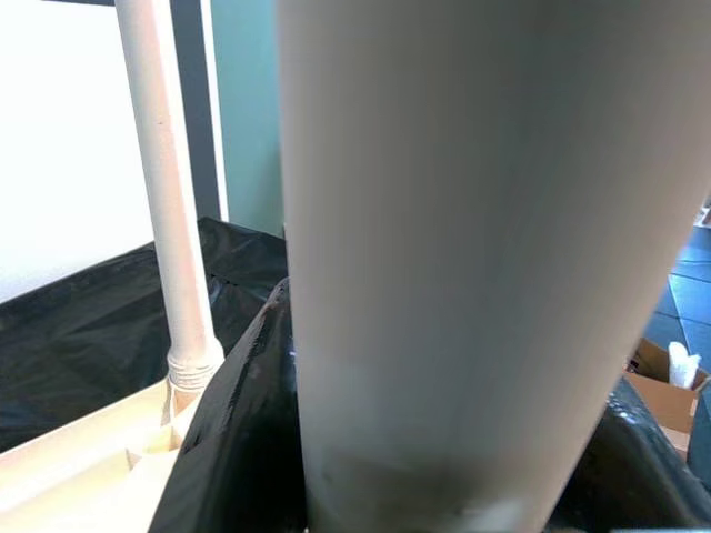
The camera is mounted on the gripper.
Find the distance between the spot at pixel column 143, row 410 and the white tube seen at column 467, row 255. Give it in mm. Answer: 417mm
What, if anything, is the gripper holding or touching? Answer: A big pale grey cylindrical shape is right in front of the camera, but whether the gripper is holding or touching anything can't be made out.
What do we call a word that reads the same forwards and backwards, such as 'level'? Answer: A palindrome
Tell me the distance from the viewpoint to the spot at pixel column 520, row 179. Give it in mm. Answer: 41mm
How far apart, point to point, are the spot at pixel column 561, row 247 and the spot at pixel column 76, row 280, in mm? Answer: 769mm
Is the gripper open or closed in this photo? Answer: It's not possible to tell, because no gripper fingers can be clearly made out.
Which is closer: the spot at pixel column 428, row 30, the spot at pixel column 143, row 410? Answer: The spot at pixel column 428, row 30
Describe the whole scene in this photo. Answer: A large, smooth, pale grey cylindrical shape fills the middle of the view, very close to the camera. To its left, a slim whitish pole rises from a cream-coloured base, with shiny black sheeting behind it. An open cardboard box sits on a blue tiled floor at the right, and there is a bright white area at the upper left.
